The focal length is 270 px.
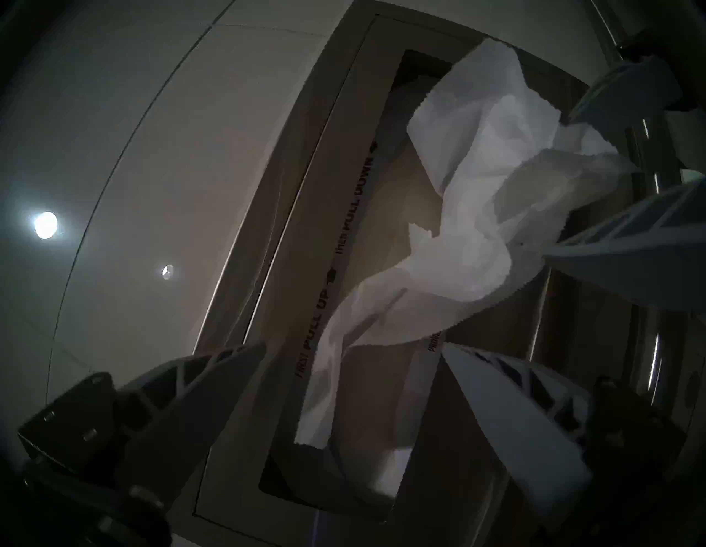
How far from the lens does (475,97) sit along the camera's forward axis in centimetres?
13.0

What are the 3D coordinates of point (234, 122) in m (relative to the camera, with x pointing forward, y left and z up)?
(0.178, 0.084, 0.109)

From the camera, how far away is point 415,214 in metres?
0.206

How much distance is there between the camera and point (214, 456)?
136 mm

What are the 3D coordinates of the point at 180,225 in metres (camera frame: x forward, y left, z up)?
(0.165, 0.112, 0.032)

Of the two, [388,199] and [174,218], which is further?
[388,199]

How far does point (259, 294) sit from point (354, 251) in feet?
0.266

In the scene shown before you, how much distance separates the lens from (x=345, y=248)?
0.671ft

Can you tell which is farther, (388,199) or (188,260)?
(388,199)

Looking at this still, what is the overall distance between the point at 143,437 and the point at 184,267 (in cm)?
13.2

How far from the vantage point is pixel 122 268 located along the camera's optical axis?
0.519ft

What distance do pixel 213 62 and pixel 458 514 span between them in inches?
14.45

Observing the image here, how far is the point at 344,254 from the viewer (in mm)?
204

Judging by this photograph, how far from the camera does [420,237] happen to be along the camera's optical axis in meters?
0.198

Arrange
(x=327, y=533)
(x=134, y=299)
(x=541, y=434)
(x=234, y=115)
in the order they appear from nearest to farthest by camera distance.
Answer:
(x=541, y=434), (x=327, y=533), (x=134, y=299), (x=234, y=115)

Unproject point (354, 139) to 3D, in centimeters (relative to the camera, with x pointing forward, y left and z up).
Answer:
(17.0, -0.1, 8.8)

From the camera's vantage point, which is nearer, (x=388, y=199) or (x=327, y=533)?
(x=327, y=533)

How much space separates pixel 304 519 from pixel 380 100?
26.8cm

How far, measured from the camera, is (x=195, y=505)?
0.424 feet

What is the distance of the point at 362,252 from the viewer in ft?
0.669

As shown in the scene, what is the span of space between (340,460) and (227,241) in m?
0.166

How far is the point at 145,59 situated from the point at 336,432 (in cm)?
35.7

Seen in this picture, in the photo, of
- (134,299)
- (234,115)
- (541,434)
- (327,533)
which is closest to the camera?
(541,434)
